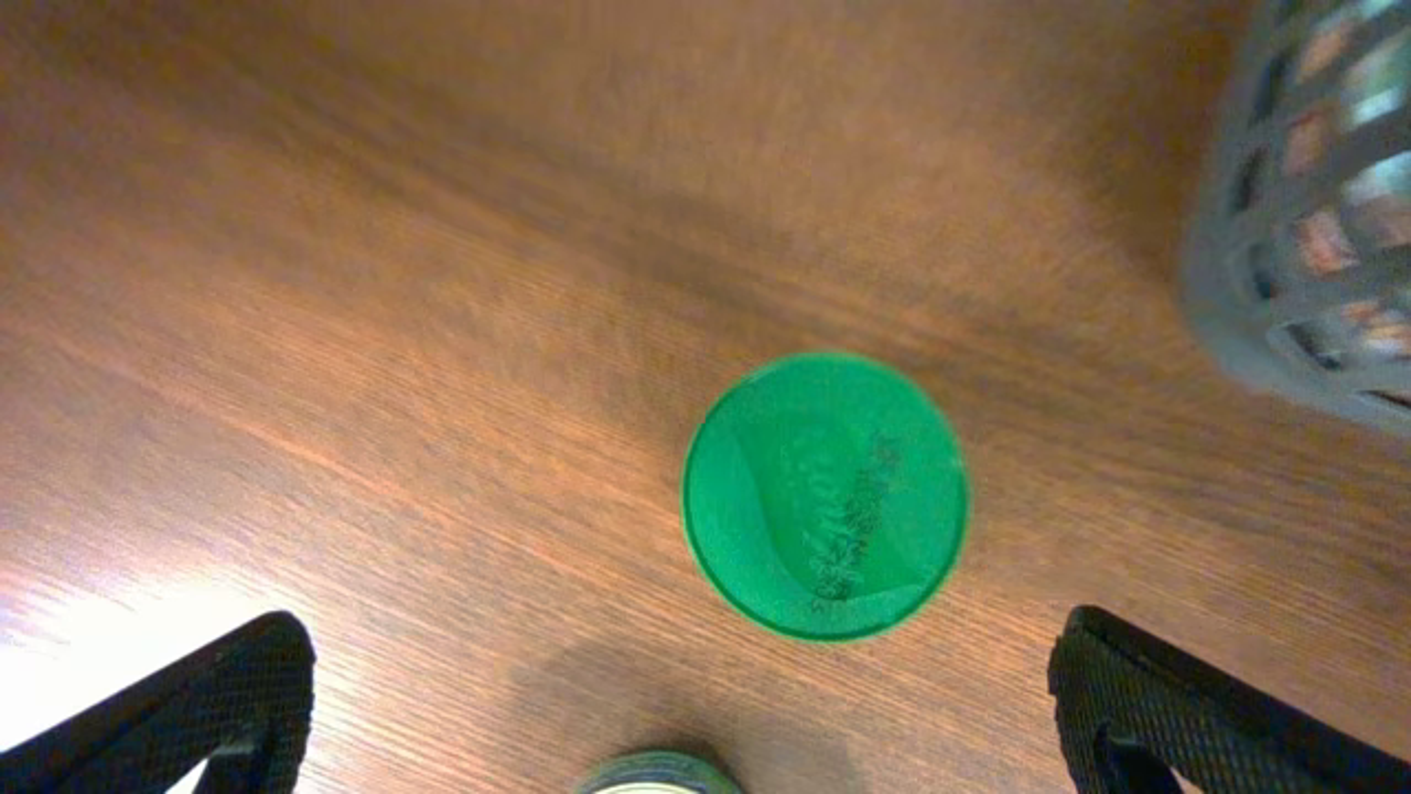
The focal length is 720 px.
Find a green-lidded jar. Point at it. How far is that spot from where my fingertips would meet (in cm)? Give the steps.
Where the fingertips would meet: pixel (699, 651), depth ≈ 9.5 cm
Green-lidded jar: pixel (825, 503), depth ≈ 16.0 cm
Forward = object depth − fingertip depth = 16.0 − 9.5 = 6.5 cm
Right of the fingertips ≈ 2.7 cm
Down from the fingertips ≈ -1.0 cm
Distance = √(forward² + right² + down²) = √(6.5² + 2.7² + (-1.0)²) = 7.1 cm
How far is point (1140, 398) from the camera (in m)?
0.248
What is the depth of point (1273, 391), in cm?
24.6
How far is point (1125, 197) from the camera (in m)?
0.262
